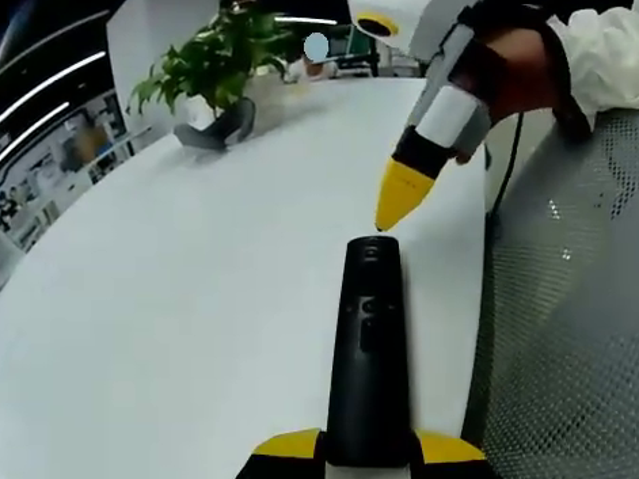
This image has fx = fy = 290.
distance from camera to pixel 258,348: 16 cm
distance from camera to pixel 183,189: 41 cm
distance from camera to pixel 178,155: 62 cm
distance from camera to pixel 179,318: 19 cm
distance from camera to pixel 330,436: 10 cm
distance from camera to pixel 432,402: 11 cm
